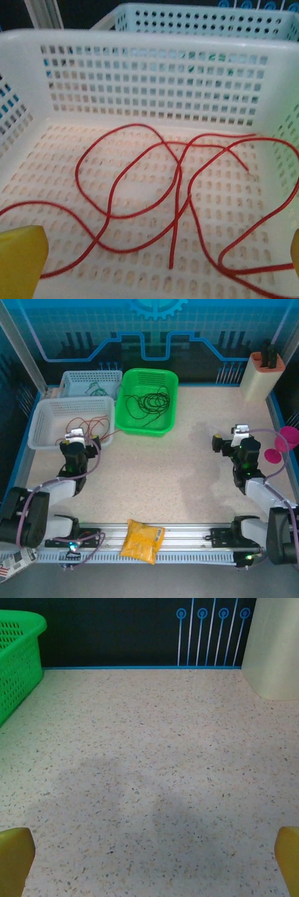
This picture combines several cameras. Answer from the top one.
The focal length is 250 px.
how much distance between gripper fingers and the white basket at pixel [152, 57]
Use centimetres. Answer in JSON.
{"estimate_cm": 22.2}
